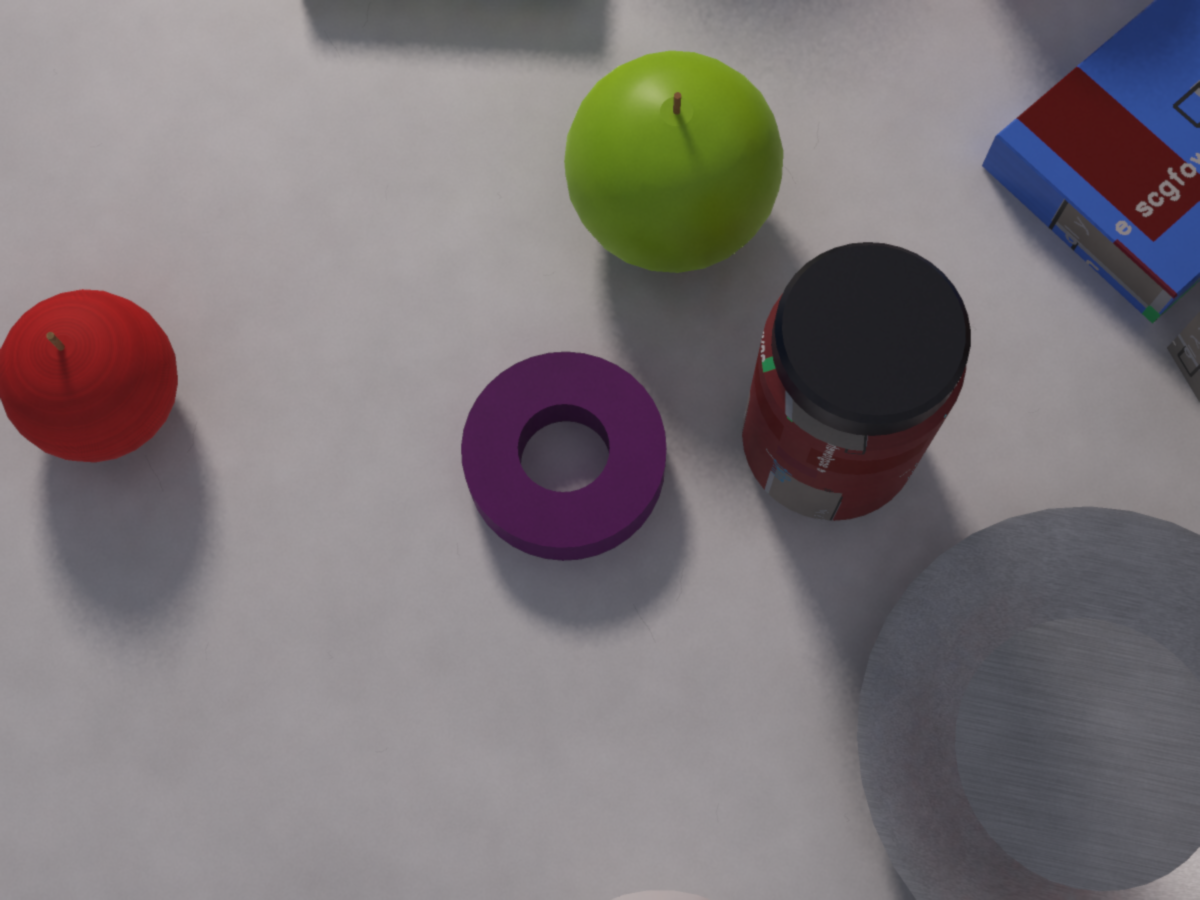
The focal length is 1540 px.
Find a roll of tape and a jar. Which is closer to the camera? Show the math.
Roll of tape: pixel (539, 406), depth ≈ 53.9 cm
Jar: pixel (854, 379), depth ≈ 44.8 cm
Compare the depths: 44.8 < 53.9
Closer: jar
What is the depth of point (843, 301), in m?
0.455
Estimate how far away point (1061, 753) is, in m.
0.515
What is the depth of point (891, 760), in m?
0.503
